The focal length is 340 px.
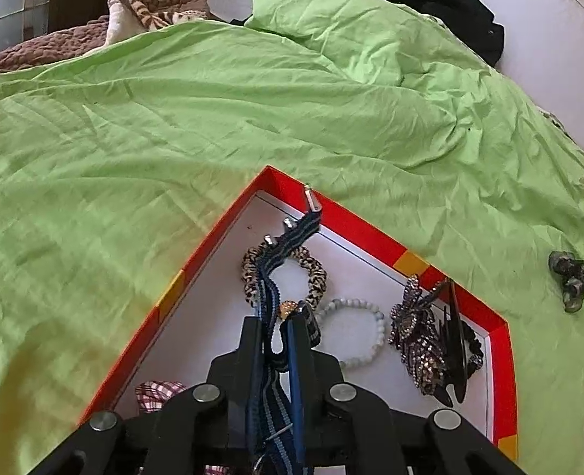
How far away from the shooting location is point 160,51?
327 millimetres

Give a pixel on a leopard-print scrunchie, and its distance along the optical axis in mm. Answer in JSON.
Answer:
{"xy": [315, 276], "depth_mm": 221}

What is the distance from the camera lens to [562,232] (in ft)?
1.45

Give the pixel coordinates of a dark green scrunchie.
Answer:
(572, 279)

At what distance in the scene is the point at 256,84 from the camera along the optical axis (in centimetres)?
33.9

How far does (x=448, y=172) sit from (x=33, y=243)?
1.596ft

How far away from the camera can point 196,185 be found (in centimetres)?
23.1

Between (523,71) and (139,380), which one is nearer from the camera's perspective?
(139,380)

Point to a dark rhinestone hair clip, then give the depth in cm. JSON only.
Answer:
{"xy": [422, 339], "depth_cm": 19.5}

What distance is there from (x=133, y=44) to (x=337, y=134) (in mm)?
258

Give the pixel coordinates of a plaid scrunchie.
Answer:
(160, 394)

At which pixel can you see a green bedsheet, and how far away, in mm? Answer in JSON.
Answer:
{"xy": [61, 203], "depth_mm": 173}

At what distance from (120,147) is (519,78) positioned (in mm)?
830

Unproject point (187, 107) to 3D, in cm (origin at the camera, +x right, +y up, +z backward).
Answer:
(-10.3, 12.9, -30.5)

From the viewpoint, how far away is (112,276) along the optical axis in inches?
6.59

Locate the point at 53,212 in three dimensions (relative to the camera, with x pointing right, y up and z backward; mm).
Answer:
(-145, 16, -167)

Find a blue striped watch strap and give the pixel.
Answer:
(274, 416)

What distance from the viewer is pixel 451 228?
0.36m

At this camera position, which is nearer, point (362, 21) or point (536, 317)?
point (536, 317)

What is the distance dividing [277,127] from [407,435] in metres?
0.32

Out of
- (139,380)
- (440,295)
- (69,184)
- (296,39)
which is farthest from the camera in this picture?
(296,39)

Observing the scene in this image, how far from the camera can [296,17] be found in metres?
0.44

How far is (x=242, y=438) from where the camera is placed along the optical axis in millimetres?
65
